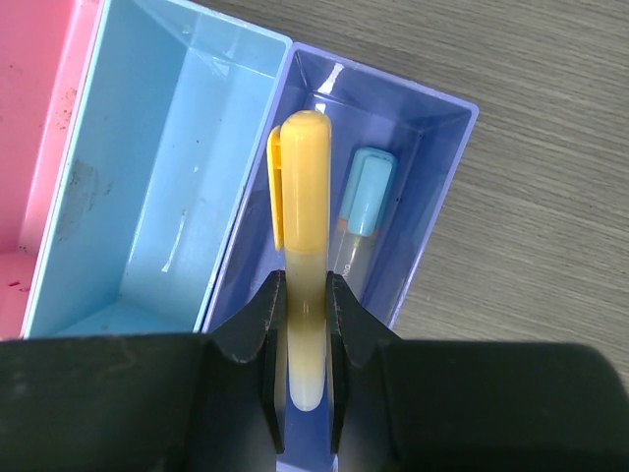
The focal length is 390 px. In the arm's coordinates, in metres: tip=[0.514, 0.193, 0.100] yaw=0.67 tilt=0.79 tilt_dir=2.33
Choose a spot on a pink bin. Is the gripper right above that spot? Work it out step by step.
Pink bin: pixel (46, 38)
Going straight down, the gripper lands at: (308, 282)
Offset right in the picture ≈ -0.150 m
Offset up in the picture ≈ 0.119 m
Picture right, in the arm's axes = (cos(yaw), sin(yaw)) = (cos(0.67), sin(0.67)) = (0.784, 0.621)
Picture up, in the arm's axes = (-sin(yaw), cos(yaw)) = (-0.621, 0.784)
Move = offset right × picture right + offset up × picture up = -0.150 × (0.784, 0.621) + 0.119 × (-0.621, 0.784) = (-0.191, 0.000) m
Goal = tip + move = (0.514, 0.193) + (-0.191, 0.000) = (0.323, 0.193) m
Length of the move = √((-0.191)² + 0.000²) = 0.191 m
Lined up (within 0.02 m)? 0.191 ≥ 0.02, so no
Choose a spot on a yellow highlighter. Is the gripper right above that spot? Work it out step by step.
Yellow highlighter: pixel (298, 147)
Going straight down, the gripper lands at: (308, 282)
Offset right in the picture ≈ 0.001 m
Offset up in the picture ≈ 0.046 m
Picture right, in the arm's axes = (cos(yaw), sin(yaw)) = (cos(0.67), sin(0.67)) = (0.784, 0.621)
Picture up, in the arm's axes = (-sin(yaw), cos(yaw)) = (-0.621, 0.784)
Move = offset right × picture right + offset up × picture up = 0.001 × (0.784, 0.621) + 0.046 × (-0.621, 0.784) = (-0.028, 0.037) m
Goal = tip + move = (0.514, 0.193) + (-0.028, 0.037) = (0.486, 0.230) m
Length of the move = √((-0.028)² + 0.037²) = 0.046 m
Lined up (within 0.02 m)? 0.046 ≥ 0.02, so no
